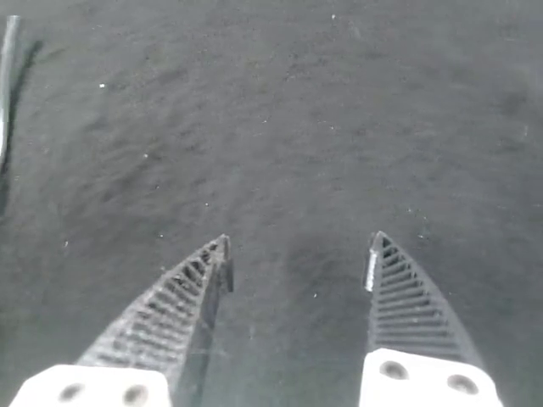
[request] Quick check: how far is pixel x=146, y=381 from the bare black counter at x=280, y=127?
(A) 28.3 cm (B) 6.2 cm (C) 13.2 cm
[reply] (C)
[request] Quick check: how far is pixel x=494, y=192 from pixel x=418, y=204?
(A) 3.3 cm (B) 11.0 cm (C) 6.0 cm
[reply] (A)
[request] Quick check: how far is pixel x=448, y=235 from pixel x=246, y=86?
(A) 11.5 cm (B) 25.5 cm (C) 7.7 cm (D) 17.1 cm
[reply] (A)
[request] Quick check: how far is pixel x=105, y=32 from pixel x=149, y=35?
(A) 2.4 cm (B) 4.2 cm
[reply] (A)
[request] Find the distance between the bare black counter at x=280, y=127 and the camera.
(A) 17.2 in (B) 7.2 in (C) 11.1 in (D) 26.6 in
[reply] (B)
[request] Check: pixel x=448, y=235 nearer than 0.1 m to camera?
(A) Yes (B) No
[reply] (B)
